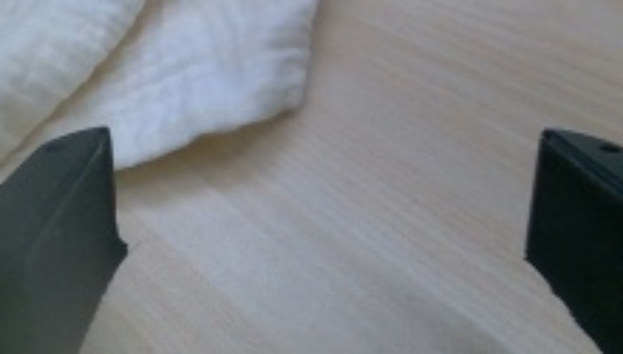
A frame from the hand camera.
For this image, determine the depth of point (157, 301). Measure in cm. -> 15cm.
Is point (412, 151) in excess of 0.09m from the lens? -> yes
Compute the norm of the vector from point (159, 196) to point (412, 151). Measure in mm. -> approx 68mm
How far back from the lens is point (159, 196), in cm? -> Around 17cm.
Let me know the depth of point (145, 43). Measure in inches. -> 8in from the camera.
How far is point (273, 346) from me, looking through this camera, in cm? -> Depth: 14cm.
